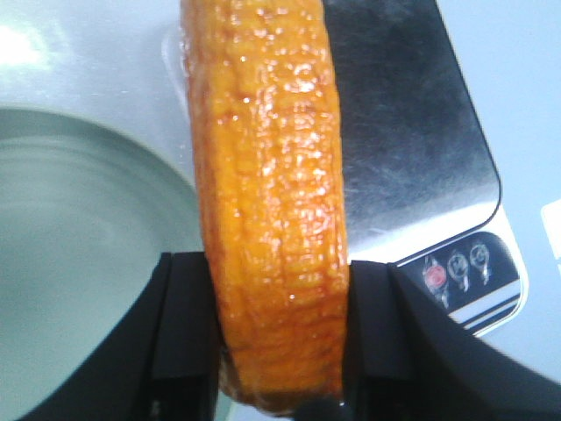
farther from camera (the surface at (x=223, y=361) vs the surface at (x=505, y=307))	the surface at (x=505, y=307)
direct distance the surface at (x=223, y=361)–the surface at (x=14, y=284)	5.6 inches
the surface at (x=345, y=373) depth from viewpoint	3.9 inches
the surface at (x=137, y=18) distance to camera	9.0 inches
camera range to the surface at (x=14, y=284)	7.7 inches
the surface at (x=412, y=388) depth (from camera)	3.3 inches
